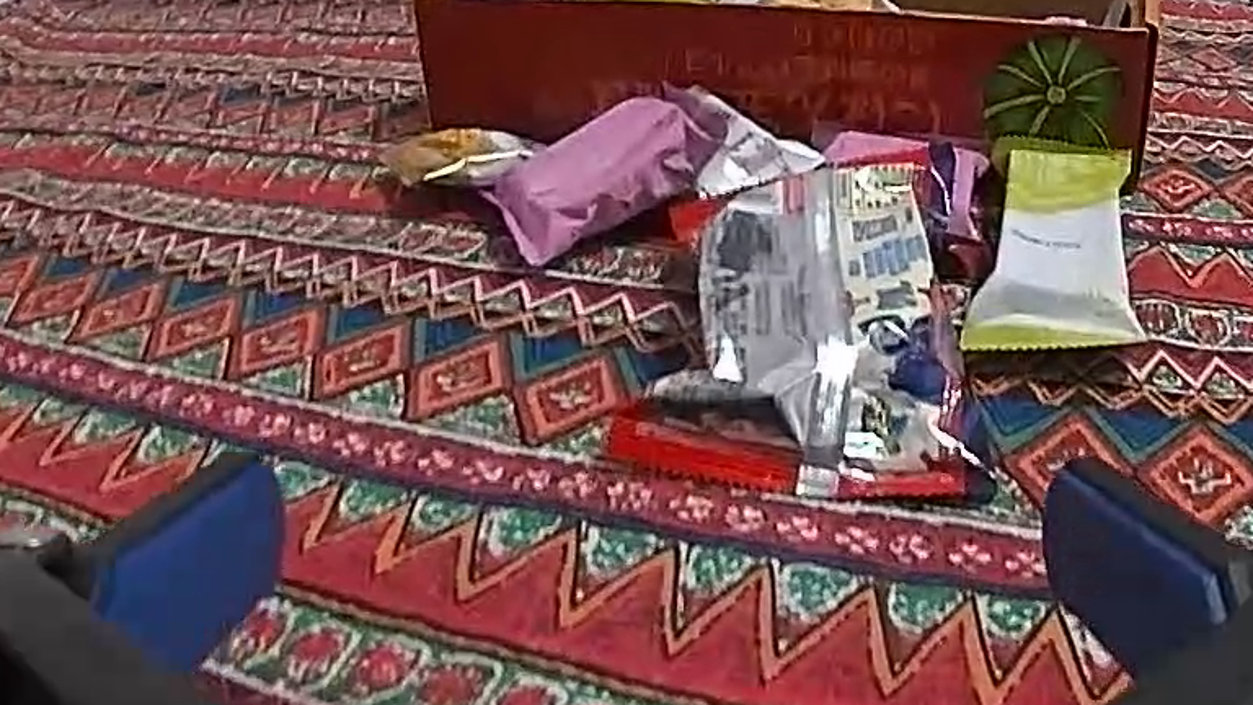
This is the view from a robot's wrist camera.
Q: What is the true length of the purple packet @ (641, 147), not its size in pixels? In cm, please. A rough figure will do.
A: 8
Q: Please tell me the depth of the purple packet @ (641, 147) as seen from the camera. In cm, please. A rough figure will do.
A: 45
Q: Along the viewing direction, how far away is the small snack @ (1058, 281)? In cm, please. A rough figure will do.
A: 36
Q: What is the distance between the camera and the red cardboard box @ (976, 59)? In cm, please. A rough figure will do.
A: 47
